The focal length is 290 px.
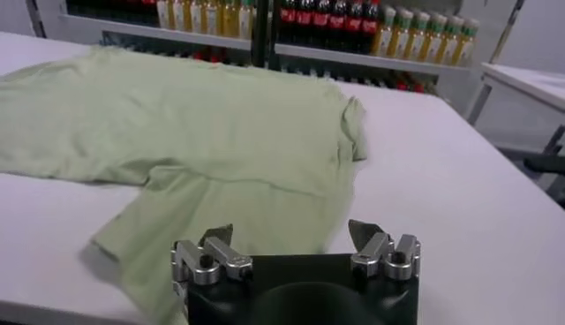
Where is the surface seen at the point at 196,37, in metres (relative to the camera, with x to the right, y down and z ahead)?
(-0.396, -0.569, 1.292)

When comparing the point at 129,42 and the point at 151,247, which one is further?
the point at 129,42

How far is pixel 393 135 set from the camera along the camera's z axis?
457 mm

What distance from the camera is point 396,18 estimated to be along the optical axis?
4.090 ft

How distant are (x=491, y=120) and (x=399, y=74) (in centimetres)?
108.3

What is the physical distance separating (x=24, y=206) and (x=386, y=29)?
134.6 cm

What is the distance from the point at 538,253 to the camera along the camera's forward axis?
0.27 meters

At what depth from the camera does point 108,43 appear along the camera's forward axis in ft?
5.08

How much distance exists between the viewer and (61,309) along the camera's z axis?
183 millimetres

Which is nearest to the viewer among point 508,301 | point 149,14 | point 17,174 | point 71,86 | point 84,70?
point 508,301

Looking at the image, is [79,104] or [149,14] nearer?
[79,104]

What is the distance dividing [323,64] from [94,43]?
1.23 metres

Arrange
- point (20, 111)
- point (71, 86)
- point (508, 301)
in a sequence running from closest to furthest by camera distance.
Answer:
point (508, 301) → point (20, 111) → point (71, 86)

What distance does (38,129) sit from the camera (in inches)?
13.73

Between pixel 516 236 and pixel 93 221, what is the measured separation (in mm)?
396

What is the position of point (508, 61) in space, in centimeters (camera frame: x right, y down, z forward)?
(139.2, -65.1, 180.8)

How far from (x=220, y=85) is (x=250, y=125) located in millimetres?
172

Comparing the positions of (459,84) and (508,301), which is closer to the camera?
(508,301)

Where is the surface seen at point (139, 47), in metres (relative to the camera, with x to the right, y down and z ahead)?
(-0.764, -0.621, 1.522)

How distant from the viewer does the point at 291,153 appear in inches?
14.73

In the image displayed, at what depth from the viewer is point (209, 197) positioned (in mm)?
289

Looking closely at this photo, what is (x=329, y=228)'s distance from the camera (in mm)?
272

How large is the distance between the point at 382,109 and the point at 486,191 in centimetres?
24.7
